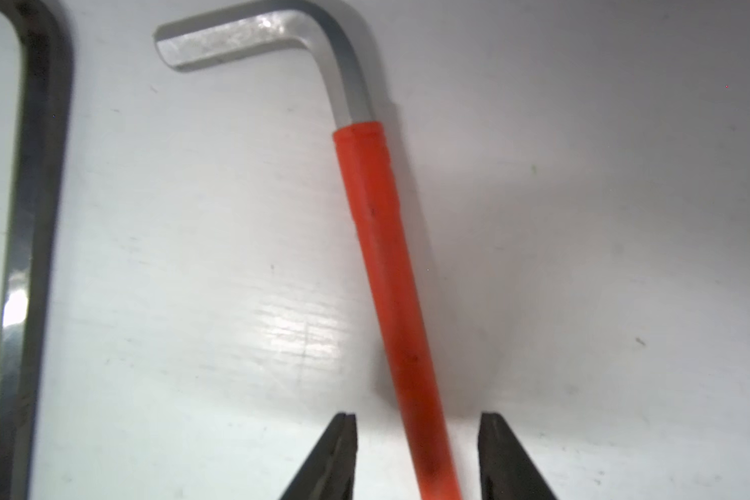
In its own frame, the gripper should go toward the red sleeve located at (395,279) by 5 millimetres to the left and 37 millimetres up.
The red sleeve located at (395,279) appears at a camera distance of 93 millimetres.
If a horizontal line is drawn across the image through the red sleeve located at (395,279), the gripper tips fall below it.
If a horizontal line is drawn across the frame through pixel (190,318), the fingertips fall below it.
